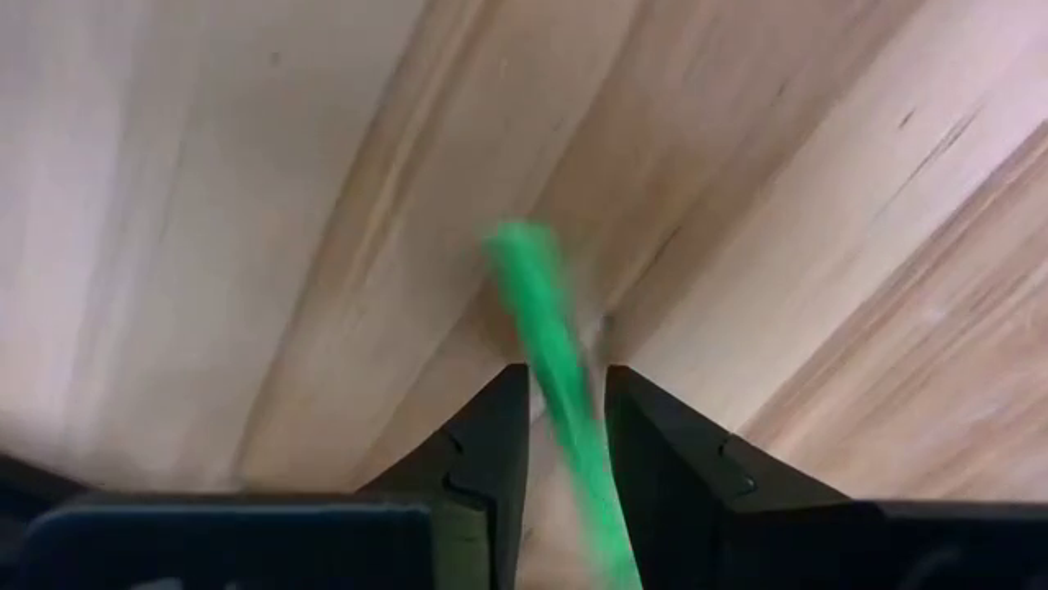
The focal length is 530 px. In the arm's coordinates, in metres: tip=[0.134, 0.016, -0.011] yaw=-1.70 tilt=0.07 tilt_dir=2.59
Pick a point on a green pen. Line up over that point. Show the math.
Green pen: at (546, 320)
Going straight down, the gripper lands at: (575, 381)
Gap right in the picture ≈ -0.006 m
Gap up in the picture ≈ 0.014 m
Picture right, in the arm's axes = (cos(yaw), sin(yaw)) = (cos(-1.70), sin(-1.70)) = (-0.129, -0.992)
Picture up, in the arm's axes = (-sin(yaw), cos(yaw)) = (0.992, -0.129)
Move = gap right × picture right + gap up × picture up = -0.006 × (-0.129, -0.992) + 0.014 × (0.992, -0.129) = (0.015, 0.004) m
Goal = tip + move = (0.134, 0.016) + (0.015, 0.004) = (0.149, 0.020) m
Distance to move = √(0.015² + 0.004²) = 0.016 m
Lined up before the move (within 0.02 m)? 0.016 < 0.02, so yes
